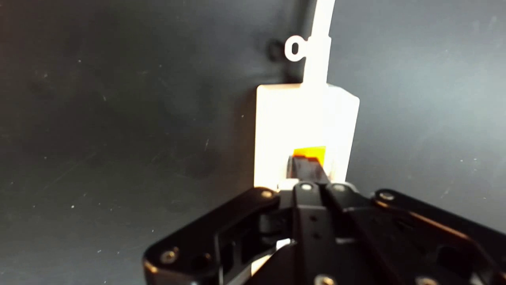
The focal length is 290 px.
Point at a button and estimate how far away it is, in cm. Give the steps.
Pixel: (316, 152)
Edges: (293, 151), (324, 156)
Size in the image = sqrt((324 - 293)**2 + (156 - 151)**2) = 31 px
Real size ~ 1.9 cm
Depth = focal length * real size / size in the image = 290 * 1.9 / 31 = 17.8 cm
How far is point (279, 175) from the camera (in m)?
0.182
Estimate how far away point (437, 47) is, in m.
0.206
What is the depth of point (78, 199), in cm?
18.1
